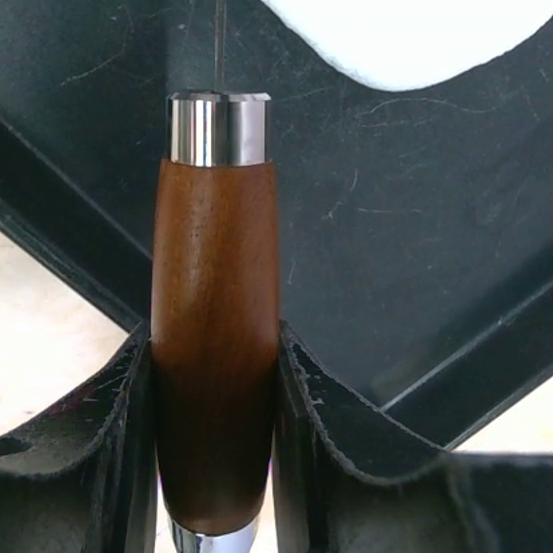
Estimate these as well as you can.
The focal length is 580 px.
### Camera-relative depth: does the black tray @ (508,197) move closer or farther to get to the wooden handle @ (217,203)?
closer

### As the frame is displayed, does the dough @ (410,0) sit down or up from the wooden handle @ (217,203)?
up

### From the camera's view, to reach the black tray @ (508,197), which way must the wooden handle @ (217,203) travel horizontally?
right

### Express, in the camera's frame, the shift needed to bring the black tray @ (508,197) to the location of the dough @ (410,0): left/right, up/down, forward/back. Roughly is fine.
left by 0.05 m / up by 0.05 m / back by 0.05 m

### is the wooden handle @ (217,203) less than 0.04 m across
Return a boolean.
true

